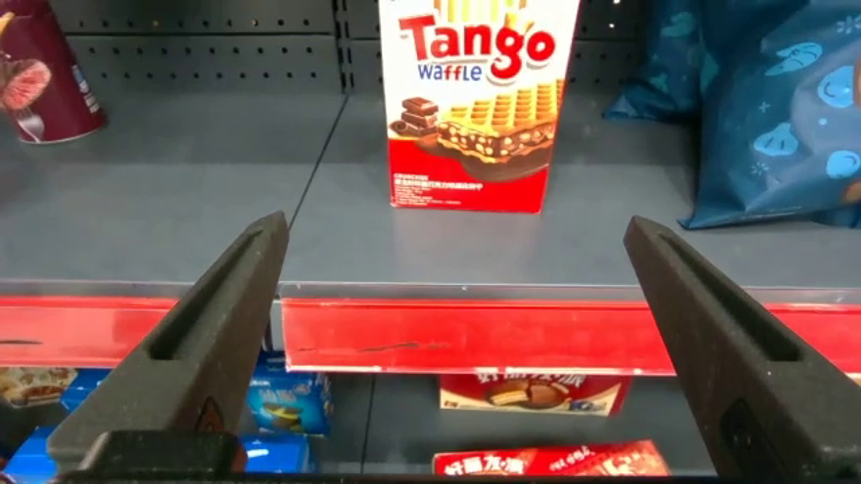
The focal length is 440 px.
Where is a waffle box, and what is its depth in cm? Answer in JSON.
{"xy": [474, 100], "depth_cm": 24.2}
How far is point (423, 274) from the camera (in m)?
0.241
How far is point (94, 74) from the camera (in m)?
0.461
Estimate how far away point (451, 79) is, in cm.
23.6
